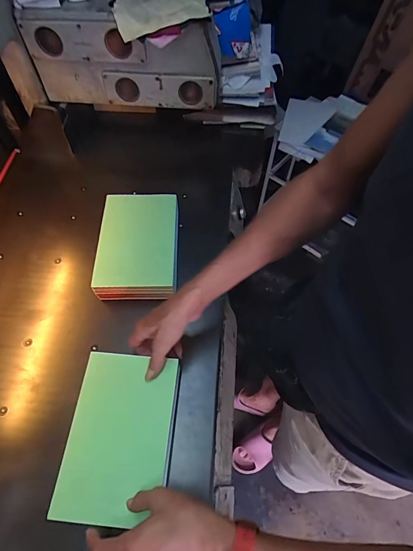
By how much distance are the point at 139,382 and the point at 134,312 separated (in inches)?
6.12

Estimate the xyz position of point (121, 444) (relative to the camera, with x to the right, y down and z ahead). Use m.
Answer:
(-0.122, 0.241, 0.443)

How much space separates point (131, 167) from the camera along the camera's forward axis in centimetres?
85.3

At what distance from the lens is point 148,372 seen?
471 mm

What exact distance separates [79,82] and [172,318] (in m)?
0.593

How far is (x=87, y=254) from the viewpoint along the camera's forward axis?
2.193ft

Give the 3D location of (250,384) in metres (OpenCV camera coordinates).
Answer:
(0.185, 0.463, 1.341)

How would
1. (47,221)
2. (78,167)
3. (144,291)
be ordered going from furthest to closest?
(78,167), (47,221), (144,291)

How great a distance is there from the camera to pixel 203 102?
72.8 cm

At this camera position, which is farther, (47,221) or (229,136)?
(229,136)

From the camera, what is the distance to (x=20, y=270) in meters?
0.634

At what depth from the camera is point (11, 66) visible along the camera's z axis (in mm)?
682

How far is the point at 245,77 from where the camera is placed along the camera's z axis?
814mm

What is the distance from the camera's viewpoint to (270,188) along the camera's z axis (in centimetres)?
192.0

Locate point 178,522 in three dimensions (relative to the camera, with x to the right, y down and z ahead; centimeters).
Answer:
(-3.0, 25.8, 32.2)

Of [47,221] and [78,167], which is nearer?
[47,221]

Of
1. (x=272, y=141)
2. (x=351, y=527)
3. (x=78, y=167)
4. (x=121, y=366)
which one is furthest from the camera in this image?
(x=272, y=141)

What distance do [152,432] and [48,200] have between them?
56.2cm

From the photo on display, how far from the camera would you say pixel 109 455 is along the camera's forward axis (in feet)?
1.422

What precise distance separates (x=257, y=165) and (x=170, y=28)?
1.149ft

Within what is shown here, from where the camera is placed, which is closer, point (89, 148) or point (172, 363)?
point (172, 363)

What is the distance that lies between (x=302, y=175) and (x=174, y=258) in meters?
0.273

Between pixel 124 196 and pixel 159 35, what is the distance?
291 millimetres
